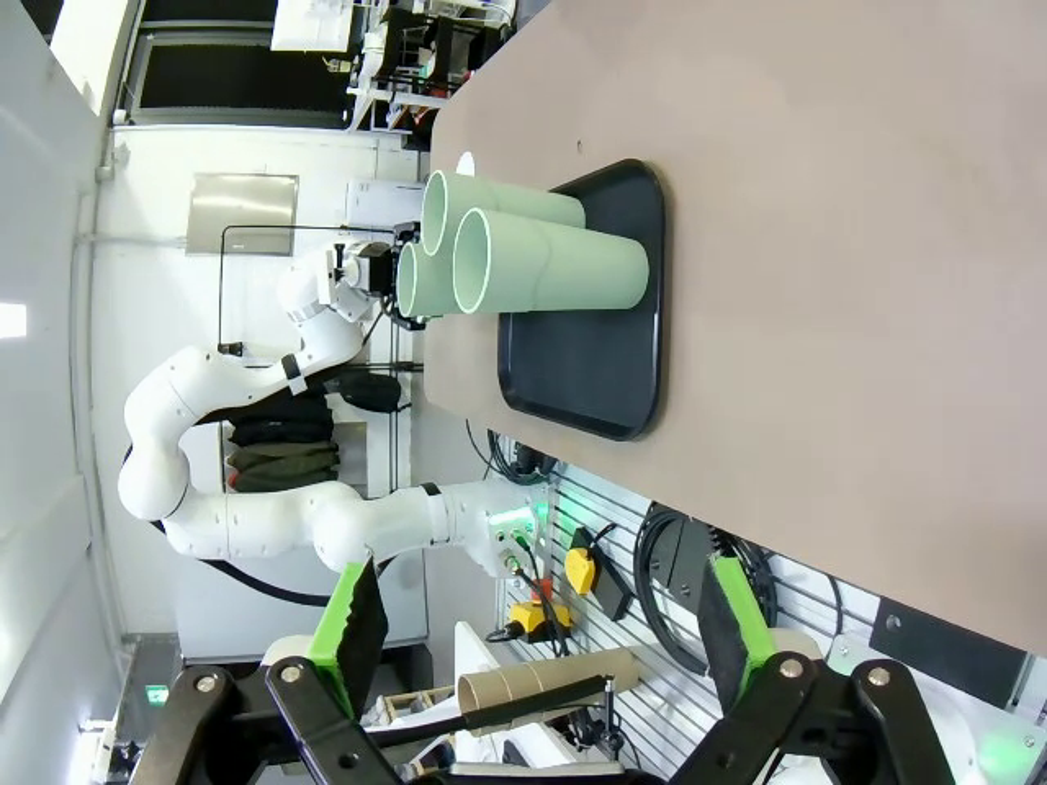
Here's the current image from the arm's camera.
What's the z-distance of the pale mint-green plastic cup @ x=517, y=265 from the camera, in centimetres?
44.9 centimetres
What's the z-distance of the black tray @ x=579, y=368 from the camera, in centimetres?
63.4 centimetres
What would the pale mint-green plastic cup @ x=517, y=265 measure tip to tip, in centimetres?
17.2 centimetres
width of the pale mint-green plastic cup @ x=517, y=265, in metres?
0.073 metres
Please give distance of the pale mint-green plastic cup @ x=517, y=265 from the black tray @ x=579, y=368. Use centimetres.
20.7 centimetres
